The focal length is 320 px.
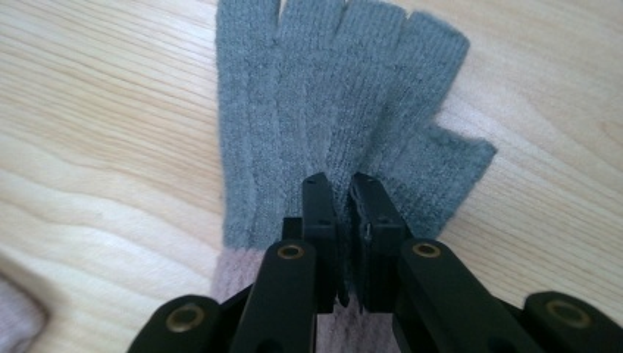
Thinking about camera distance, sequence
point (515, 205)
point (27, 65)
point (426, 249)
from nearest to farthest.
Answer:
point (426, 249), point (515, 205), point (27, 65)

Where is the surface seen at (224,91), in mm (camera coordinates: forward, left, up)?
(123, 33, 32)

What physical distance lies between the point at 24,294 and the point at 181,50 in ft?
0.40

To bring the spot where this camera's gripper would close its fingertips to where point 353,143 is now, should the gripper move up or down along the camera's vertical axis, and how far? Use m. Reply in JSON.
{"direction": "up", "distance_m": 0.017}

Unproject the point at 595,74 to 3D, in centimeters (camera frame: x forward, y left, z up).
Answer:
(13.2, -11.8, 4.2)

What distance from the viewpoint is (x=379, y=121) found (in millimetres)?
110

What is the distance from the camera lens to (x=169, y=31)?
0.15 meters

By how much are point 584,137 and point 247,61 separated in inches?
5.48

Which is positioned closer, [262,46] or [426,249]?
[426,249]

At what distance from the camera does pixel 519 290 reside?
0.412 ft

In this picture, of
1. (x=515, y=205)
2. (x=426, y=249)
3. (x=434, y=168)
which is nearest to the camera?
(x=426, y=249)

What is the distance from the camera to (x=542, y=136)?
13.1 centimetres

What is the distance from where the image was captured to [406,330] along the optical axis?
68 mm

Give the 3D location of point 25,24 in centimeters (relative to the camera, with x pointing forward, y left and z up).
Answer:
(15.1, 13.5, 7.2)

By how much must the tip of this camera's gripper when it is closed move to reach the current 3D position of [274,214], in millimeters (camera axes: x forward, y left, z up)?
(2, 22, -7)

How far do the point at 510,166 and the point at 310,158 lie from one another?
0.276ft

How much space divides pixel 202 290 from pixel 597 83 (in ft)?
0.61

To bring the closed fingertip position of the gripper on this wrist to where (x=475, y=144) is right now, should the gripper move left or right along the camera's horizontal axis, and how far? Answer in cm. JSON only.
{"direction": "right", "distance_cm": 4.5}

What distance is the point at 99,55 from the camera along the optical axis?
14.7cm

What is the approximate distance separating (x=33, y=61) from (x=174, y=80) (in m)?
0.07

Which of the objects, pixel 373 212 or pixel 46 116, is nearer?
pixel 373 212

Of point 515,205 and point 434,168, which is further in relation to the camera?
point 515,205

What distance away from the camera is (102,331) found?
134 mm

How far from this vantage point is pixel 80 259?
0.14m

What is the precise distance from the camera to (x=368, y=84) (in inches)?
4.32

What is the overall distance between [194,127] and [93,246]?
6.8 cm

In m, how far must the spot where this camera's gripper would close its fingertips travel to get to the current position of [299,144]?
0.02
